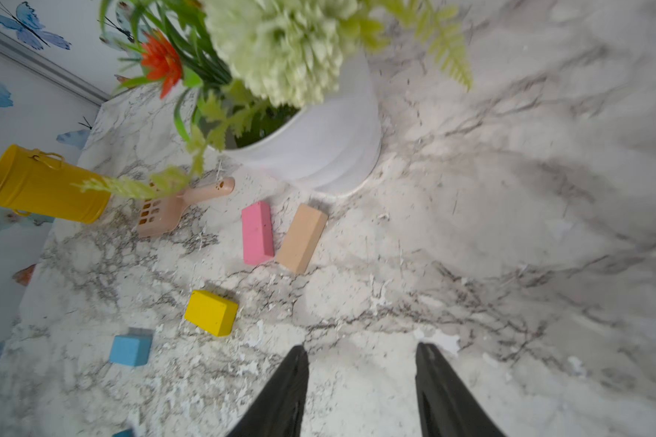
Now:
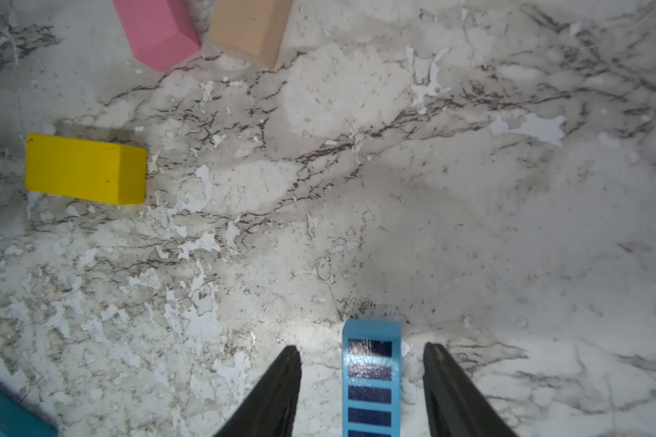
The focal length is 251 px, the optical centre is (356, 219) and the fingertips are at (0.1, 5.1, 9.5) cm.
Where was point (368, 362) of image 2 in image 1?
out of view
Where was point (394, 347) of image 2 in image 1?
out of view
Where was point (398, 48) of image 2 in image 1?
[365, 274]
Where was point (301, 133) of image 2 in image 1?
[311, 312]
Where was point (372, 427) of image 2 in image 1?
out of view
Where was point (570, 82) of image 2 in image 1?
[462, 313]
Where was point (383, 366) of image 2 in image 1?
out of view
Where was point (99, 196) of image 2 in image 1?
[210, 330]
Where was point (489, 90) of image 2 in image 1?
[413, 309]
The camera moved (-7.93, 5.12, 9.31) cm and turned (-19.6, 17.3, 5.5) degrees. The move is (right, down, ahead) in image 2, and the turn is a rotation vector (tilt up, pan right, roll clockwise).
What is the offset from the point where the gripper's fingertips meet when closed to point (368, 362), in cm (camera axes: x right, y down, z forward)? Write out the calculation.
In image 1: out of view, so can't triangulate
Depth by eye ~ 11.4 cm
Right of the camera ~ 0.5 cm
Down from the camera ~ 6.1 cm
Offset = (right, down, depth) - fingertips = (0.5, 6.1, 11.4) - (0.1, 5.1, 9.5) = (0.4, 1.0, 1.9) cm
Would closing now pinch that exact spot? maybe
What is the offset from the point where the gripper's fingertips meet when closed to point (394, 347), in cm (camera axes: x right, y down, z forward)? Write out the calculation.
In image 1: out of view, so can't triangulate
Depth by eye ~ 11.3 cm
Right of the camera ~ 1.7 cm
Down from the camera ~ 5.4 cm
Offset = (right, down, depth) - fingertips = (1.7, 5.4, 11.3) - (0.1, 5.1, 9.5) = (1.6, 0.3, 1.8) cm
Would closing now pinch that exact spot? maybe
